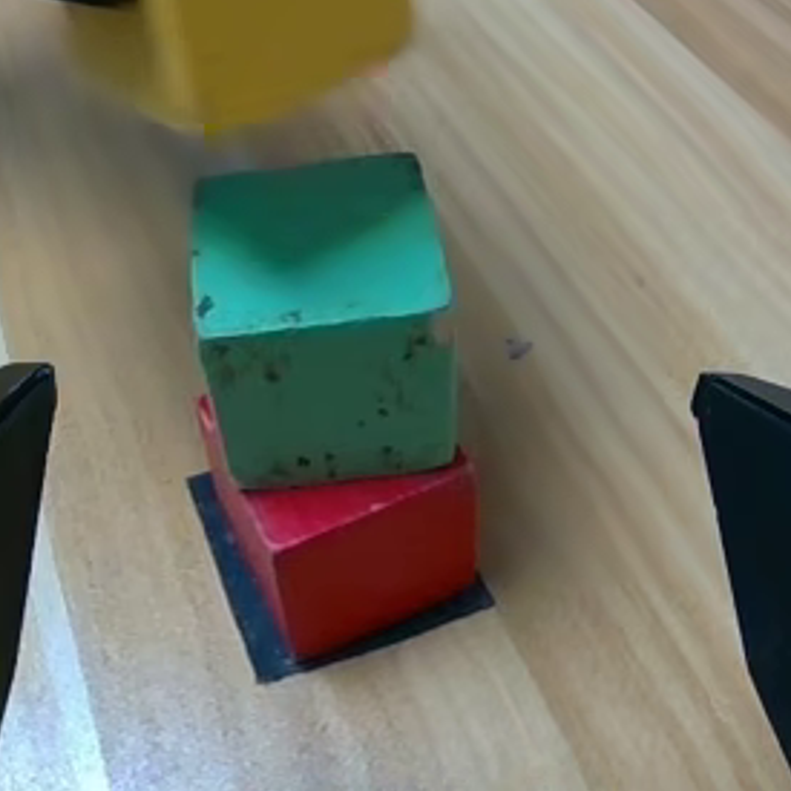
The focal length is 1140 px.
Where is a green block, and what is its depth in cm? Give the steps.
Pixel: (317, 260)
Opposite edges: (306, 167), (343, 478)
Size in the image = √((343 − 306)² + (478 − 167)²) = 313 px
Physical size ≈ 5.4 cm
Distance = focal length × physical size / size in the image = 1140 × 5.4 / 313 = 19.7 cm
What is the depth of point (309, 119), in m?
0.341
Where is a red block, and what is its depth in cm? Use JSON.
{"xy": [349, 556], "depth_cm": 20.2}
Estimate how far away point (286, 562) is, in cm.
19.6
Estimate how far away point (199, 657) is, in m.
0.224
